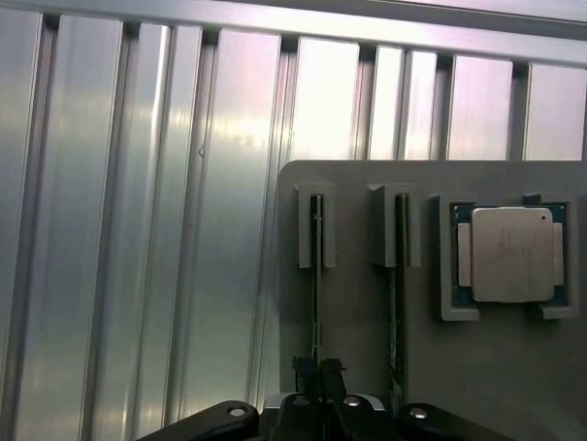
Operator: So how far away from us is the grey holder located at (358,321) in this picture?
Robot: 18.1 cm.
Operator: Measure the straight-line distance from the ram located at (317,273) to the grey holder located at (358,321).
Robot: 3.6 cm.
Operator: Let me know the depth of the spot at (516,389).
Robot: 18.2 cm.
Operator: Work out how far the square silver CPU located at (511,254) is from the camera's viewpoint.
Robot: 17.1 cm.
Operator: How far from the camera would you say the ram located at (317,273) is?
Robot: 16.5 cm.
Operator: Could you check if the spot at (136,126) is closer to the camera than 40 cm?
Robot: Yes.
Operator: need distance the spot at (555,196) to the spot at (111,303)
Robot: 21.9 cm.
